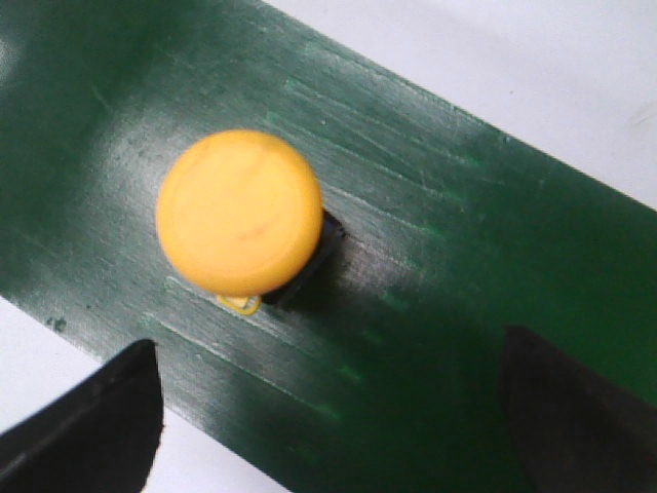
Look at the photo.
Question: Estimate the straight-line distance from the gripper tips to the yellow button. Answer in a sentence.
Answer: Right now, the yellow button is 4.2 centimetres from the gripper tips.

